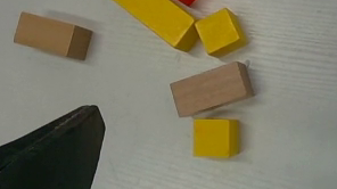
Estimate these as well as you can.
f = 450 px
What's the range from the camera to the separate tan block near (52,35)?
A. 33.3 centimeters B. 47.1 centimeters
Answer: A
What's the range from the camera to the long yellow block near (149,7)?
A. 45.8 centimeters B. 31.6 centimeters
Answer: B
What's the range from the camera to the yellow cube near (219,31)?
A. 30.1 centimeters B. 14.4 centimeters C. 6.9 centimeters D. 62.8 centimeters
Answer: A
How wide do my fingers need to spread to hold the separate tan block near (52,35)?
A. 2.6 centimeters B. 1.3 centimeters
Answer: A
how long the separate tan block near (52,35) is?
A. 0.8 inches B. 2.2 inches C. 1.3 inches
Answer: B
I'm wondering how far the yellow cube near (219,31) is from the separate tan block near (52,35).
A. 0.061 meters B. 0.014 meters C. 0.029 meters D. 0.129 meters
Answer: D
